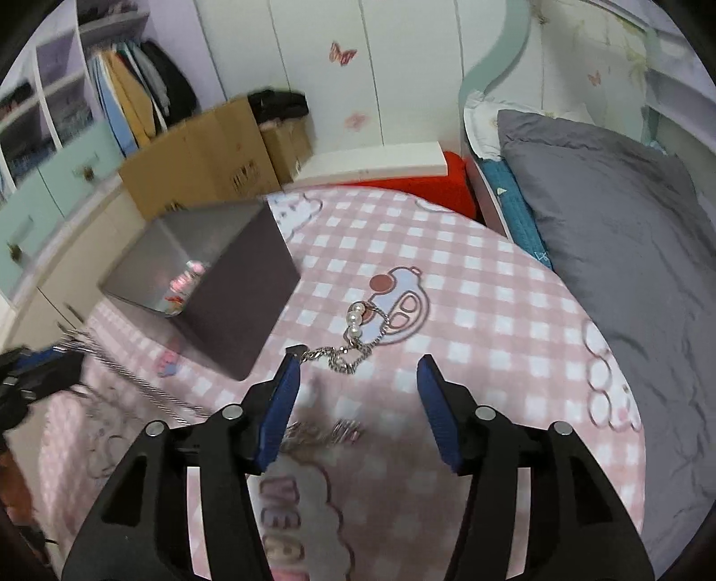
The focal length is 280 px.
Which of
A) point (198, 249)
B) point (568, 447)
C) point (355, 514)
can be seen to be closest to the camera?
point (568, 447)

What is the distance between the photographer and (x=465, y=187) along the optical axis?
968 mm

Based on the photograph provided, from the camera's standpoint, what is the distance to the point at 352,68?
3.032 ft

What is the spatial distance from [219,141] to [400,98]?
821 millimetres

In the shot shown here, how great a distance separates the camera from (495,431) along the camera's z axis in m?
0.065

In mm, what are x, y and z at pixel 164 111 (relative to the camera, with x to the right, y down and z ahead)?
(-860, -801, 806)

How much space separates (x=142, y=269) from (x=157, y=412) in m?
0.129

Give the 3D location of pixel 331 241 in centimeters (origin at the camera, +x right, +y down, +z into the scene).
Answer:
(-2.1, -4.1, 22.5)

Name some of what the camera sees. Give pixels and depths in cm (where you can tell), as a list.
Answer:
- grey duvet (627, 267)
- tin (241, 304): 14.6 cm

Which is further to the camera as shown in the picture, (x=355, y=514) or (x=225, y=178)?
(x=225, y=178)

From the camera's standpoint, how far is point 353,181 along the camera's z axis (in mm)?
1047

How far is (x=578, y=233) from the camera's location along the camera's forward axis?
45.9 centimetres

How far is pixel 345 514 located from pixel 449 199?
3.542 feet

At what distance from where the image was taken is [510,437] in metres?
0.062

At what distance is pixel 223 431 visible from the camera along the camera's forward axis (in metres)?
0.065

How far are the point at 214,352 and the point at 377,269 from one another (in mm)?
122

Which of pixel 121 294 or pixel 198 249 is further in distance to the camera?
pixel 198 249

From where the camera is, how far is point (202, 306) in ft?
0.391
